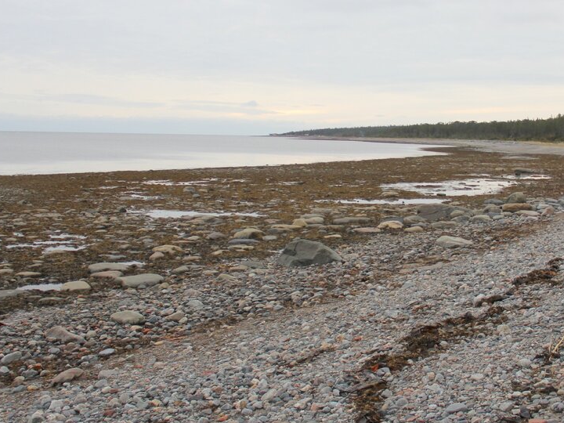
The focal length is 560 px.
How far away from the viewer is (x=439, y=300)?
326 inches

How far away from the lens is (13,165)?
4846 centimetres

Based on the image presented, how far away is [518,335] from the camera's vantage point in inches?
239

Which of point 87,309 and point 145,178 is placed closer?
point 87,309

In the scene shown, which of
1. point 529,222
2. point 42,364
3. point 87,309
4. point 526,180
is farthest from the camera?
point 526,180

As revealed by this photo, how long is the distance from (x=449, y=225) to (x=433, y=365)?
10.6 meters

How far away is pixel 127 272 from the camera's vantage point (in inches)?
462

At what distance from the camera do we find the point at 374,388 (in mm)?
5406

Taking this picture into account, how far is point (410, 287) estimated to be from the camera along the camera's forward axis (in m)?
9.35

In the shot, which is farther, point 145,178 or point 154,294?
point 145,178

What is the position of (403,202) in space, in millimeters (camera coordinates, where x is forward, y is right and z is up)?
(22576, 4968, 366)

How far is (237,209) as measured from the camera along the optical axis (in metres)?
21.0

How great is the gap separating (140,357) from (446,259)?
6.75m

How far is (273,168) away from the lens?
43056mm

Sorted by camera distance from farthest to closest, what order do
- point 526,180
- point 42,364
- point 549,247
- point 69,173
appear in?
1. point 69,173
2. point 526,180
3. point 549,247
4. point 42,364

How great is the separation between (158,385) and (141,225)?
455 inches

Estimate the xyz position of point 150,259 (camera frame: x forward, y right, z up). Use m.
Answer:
(12.82, -2.86, -1.07)

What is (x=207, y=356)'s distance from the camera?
281 inches

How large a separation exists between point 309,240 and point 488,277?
15.3 ft

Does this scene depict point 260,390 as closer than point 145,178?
Yes

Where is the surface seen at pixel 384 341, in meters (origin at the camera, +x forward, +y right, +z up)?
(6.80, 1.26, -1.60)

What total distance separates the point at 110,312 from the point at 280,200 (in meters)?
14.7

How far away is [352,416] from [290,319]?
348 cm
